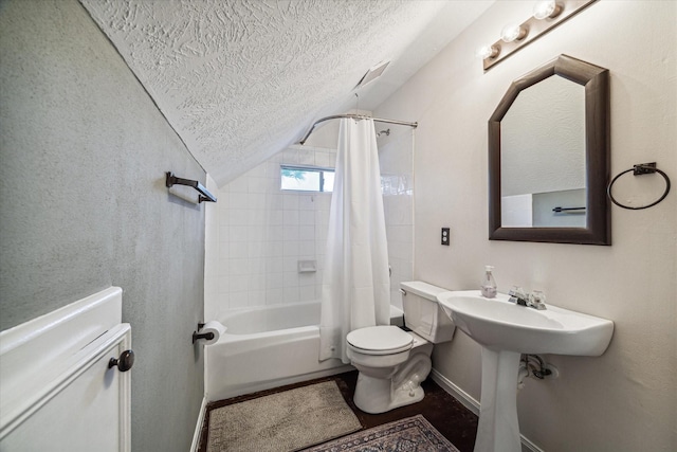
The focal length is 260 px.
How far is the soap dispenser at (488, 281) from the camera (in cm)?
136.8
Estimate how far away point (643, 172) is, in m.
0.905
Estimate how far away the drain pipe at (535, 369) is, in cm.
122.7
